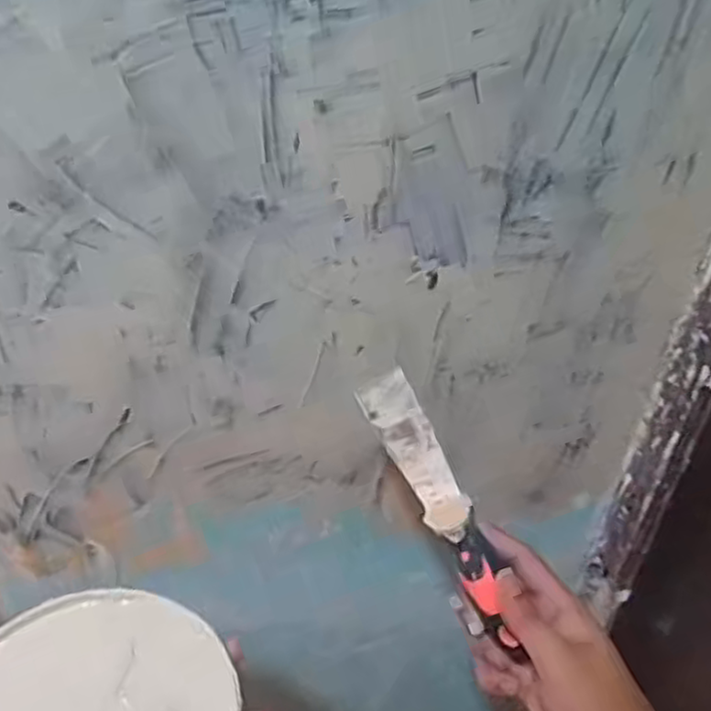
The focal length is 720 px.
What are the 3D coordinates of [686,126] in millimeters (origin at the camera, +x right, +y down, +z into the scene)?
(213, -147, 460)

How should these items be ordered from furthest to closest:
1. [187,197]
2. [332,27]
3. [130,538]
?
[130,538]
[187,197]
[332,27]

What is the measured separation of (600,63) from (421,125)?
0.367 feet

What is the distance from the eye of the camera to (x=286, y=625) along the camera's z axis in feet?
2.338

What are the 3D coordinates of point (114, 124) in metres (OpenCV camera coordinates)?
(-0.139, -0.134, 0.413)

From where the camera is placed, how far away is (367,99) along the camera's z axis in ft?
1.404

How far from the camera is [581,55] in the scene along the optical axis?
1.394 ft

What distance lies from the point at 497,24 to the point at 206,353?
0.286 metres

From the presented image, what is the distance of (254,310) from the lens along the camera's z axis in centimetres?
50.0

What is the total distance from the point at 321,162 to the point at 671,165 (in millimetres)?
234

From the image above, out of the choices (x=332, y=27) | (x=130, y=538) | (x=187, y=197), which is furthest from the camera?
(x=130, y=538)

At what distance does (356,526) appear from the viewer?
0.651m

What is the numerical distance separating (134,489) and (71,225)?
0.234 metres

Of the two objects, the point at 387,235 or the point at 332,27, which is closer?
the point at 332,27

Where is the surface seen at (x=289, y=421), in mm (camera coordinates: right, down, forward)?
(-52, 51, 562)

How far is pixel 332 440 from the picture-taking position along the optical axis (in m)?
0.581

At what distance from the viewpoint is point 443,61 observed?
419 mm

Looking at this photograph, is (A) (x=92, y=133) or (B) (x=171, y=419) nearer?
(A) (x=92, y=133)

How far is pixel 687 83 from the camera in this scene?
1.448 ft

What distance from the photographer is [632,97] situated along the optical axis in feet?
1.456

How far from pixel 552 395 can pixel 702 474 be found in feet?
0.536

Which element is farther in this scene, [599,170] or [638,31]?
[599,170]

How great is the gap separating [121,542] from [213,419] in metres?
0.158
